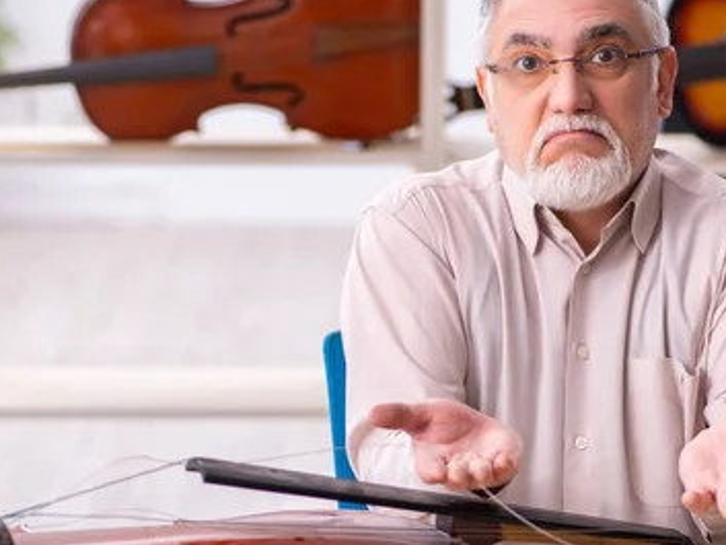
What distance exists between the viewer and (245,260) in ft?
23.3

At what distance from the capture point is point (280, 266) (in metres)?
6.99

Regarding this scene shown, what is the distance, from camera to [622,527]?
148cm

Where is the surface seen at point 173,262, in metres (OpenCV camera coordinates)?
(-0.69, -0.04, 7.04)

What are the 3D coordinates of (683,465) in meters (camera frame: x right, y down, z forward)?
(0.27, 0.16, 1.61)

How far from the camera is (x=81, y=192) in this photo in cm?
792

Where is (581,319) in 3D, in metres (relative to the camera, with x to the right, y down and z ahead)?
(0.22, 0.05, 1.96)

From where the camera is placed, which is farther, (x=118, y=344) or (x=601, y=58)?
(x=118, y=344)

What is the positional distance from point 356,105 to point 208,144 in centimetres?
24

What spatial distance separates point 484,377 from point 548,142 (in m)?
0.26

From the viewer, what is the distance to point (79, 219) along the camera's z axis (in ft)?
25.9

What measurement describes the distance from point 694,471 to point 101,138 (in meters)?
1.75

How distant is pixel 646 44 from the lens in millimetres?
1887

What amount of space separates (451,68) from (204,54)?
490 centimetres

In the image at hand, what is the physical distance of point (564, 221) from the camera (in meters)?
1.99

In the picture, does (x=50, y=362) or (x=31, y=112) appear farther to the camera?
(x=31, y=112)

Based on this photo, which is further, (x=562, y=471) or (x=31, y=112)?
(x=31, y=112)

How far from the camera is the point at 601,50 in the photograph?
1877 mm

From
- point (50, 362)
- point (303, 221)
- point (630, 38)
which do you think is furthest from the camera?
point (303, 221)

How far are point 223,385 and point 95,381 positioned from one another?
213mm

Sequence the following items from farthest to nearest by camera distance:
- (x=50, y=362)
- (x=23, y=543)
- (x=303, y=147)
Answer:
(x=50, y=362) → (x=303, y=147) → (x=23, y=543)

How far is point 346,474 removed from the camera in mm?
2053

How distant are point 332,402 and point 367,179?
5.91 meters
